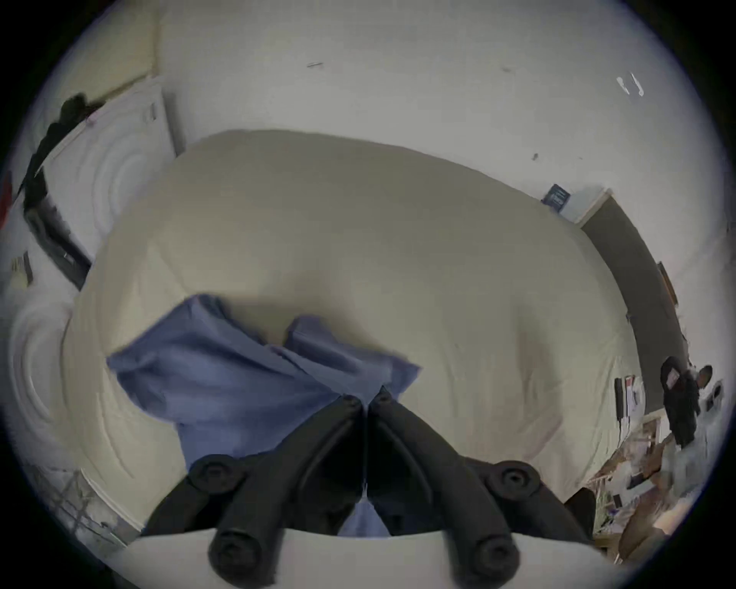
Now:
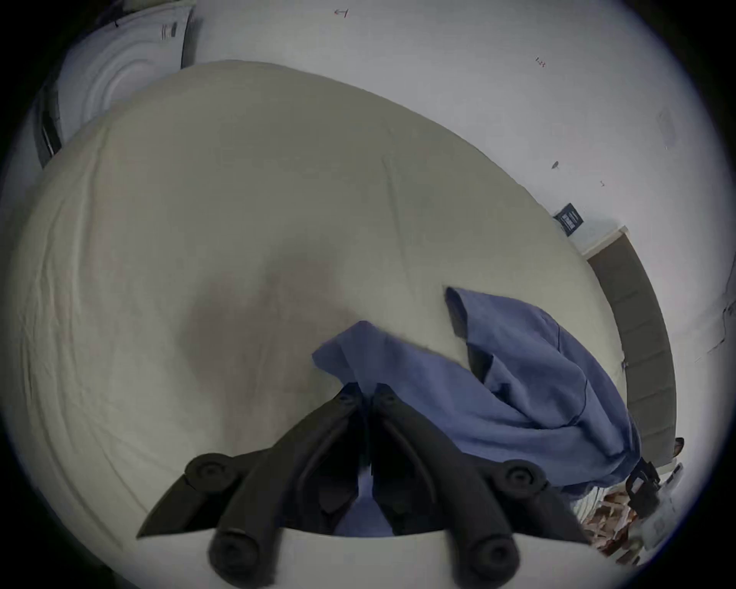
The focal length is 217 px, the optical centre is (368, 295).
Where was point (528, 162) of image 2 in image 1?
[504, 157]
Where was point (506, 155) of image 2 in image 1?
[482, 157]
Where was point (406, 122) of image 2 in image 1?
[385, 172]
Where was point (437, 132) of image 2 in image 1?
[414, 166]
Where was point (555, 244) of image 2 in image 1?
[541, 239]
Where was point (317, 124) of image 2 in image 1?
[318, 226]
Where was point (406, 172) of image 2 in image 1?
[399, 253]
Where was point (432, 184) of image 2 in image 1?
[421, 253]
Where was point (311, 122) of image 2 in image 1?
[313, 225]
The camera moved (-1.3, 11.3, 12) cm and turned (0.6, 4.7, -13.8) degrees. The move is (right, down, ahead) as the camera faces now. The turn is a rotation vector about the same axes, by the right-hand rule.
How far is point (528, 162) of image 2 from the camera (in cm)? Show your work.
In image 1: (504, 157)
Lens distortion: too large to triangulate
Depth ≈ 60.6 cm
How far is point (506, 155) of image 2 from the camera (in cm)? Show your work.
In image 1: (482, 157)
Lens distortion: too large to triangulate
Depth ≈ 61.8 cm
